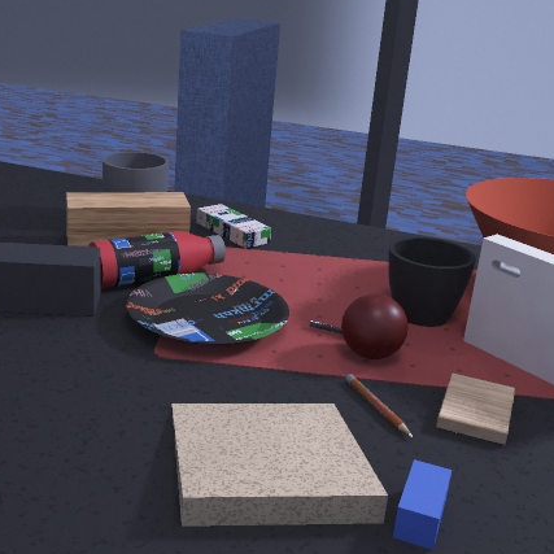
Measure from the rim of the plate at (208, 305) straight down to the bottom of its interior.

1.2 cm

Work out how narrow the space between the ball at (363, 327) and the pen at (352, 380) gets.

2.8 cm

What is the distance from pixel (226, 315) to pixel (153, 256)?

10.2 cm

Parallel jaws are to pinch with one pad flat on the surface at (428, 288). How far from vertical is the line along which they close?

81°

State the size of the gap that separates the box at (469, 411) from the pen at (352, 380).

2.4 cm

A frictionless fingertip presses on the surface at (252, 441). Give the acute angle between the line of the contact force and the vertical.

9°

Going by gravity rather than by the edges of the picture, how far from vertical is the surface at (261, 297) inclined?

60°

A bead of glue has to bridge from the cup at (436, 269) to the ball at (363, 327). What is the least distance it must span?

4.6 cm

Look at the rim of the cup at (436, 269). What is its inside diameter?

7.1 cm

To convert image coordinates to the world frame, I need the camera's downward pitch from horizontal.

23°

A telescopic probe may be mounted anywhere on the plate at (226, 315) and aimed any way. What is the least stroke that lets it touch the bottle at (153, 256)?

0.9 cm

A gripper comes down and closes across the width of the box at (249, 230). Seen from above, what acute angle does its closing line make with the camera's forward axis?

50°

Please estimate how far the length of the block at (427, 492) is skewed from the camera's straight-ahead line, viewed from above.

17°

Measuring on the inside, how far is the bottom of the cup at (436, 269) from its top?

6.1 cm

